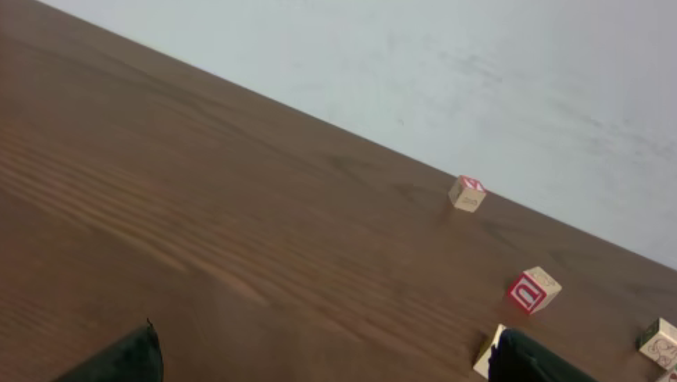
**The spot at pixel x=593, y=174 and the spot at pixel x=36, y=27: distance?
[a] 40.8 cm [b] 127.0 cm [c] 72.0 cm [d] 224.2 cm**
c

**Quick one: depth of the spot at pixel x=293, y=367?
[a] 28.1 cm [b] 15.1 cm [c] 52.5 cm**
a

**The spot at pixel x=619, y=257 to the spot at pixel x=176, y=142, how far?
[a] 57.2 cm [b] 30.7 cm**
a

